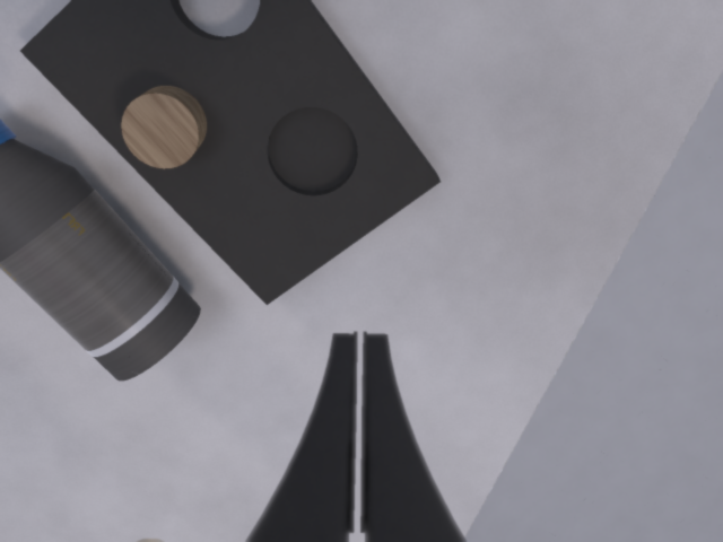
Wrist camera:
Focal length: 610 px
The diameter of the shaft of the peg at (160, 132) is 28 mm.
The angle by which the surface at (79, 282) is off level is 18°.
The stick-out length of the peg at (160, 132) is 16 mm.
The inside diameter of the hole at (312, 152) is 36 mm.
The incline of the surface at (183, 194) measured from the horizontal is 0°.
